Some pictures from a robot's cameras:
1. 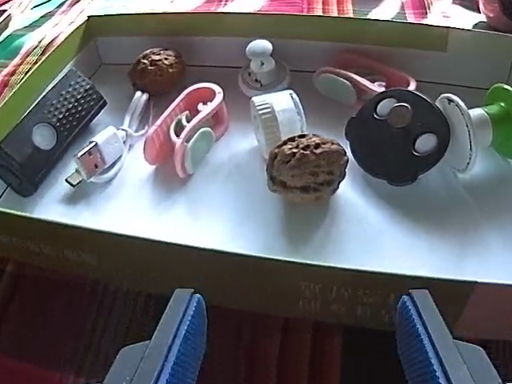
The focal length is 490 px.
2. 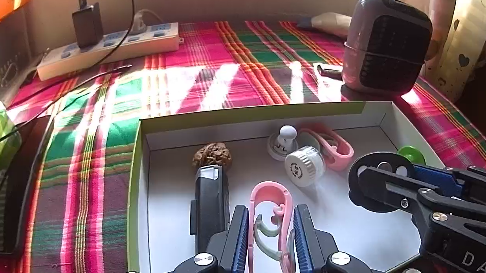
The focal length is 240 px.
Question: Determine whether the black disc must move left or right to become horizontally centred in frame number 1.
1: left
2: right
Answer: 1

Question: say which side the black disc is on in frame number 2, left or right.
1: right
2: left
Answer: 1

